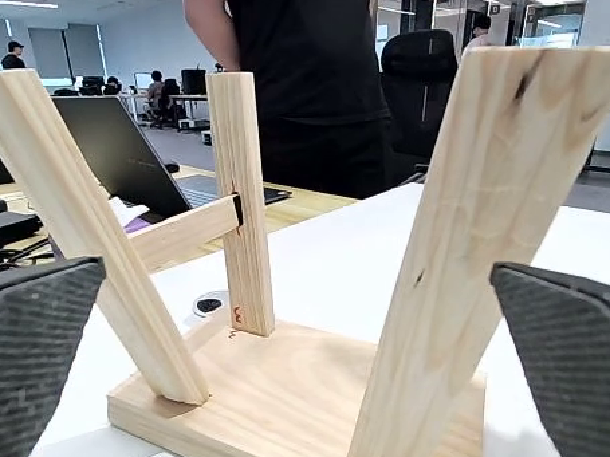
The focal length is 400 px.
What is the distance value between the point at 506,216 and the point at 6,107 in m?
0.182

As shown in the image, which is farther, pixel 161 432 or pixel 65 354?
pixel 161 432

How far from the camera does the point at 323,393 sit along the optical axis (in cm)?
26.3

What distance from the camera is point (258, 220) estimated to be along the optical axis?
0.289 m

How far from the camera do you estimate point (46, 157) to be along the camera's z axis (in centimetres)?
16.6

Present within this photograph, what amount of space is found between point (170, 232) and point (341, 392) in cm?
15.1

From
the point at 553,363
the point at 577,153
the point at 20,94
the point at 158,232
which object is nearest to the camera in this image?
the point at 553,363

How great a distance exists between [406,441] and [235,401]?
118 mm

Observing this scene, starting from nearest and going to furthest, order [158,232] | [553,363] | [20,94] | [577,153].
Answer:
[553,363] < [577,153] < [20,94] < [158,232]

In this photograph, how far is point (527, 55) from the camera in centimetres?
10.8

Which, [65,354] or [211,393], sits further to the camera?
[211,393]

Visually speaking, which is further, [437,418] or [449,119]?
[437,418]

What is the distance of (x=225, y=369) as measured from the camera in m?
0.286

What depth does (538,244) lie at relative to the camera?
0.126m

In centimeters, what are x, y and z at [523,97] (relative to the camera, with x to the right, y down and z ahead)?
(5.8, -3.4, 11.2)

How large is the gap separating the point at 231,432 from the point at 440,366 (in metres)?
0.133

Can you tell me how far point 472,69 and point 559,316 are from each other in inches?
2.81

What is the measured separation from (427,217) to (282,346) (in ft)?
0.692

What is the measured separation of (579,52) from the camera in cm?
10.4

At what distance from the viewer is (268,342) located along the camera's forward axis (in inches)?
12.57

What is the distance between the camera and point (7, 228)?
0.648 metres

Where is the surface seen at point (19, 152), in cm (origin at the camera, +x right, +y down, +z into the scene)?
(-11.5, -3.0, 16.5)

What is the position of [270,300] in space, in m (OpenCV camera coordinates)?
(-0.028, 0.058, 0.318)
